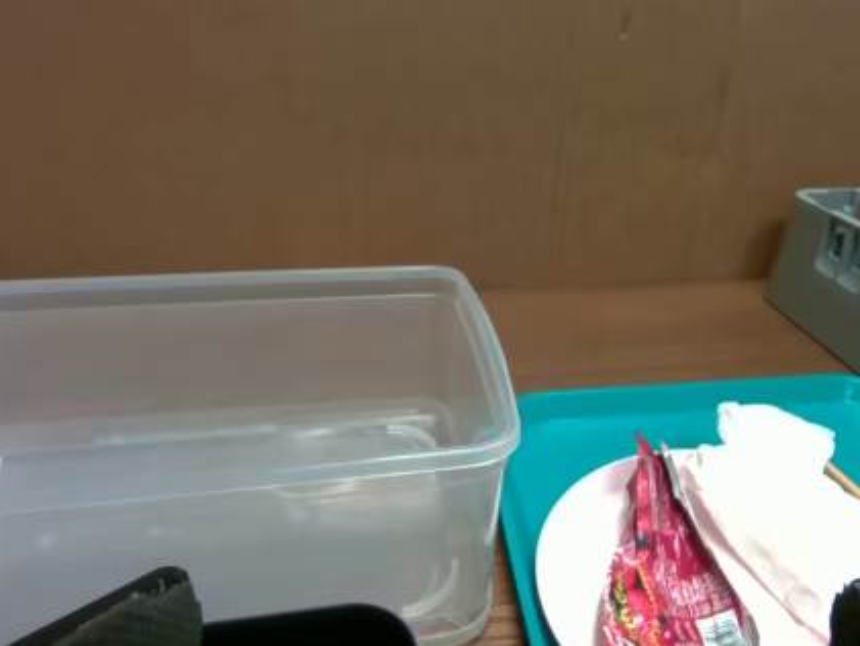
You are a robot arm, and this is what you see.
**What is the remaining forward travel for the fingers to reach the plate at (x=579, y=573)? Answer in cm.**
16.1

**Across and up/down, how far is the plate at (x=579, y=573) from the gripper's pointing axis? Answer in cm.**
right by 2.8, down by 14.5

